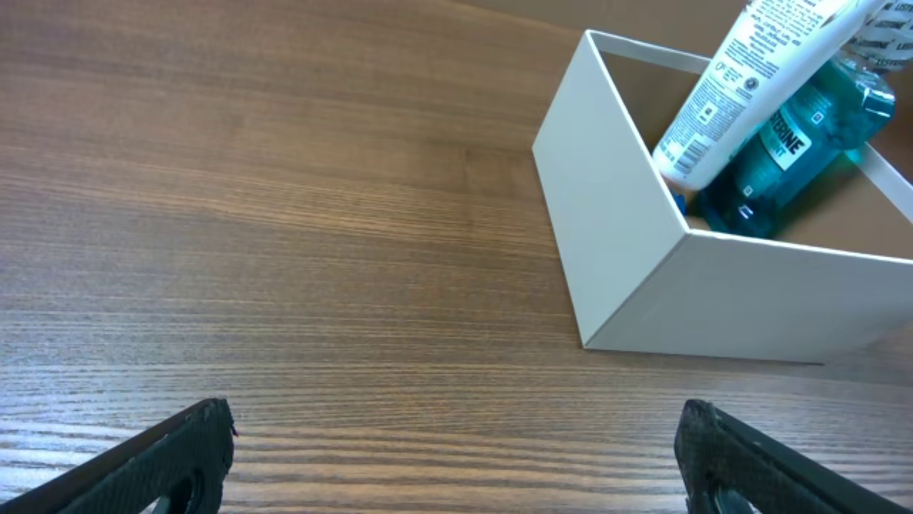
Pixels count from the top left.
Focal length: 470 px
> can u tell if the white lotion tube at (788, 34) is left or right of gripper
Hmm, right.
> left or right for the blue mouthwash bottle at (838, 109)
Right, that's it.
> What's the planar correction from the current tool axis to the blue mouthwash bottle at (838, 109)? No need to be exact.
Go 23 cm right and 3 cm up.
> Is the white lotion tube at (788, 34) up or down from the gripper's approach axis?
Shift up.
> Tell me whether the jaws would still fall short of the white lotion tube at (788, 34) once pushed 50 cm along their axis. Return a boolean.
False
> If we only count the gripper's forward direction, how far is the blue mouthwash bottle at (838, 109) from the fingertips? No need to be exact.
Approx. 22 cm.
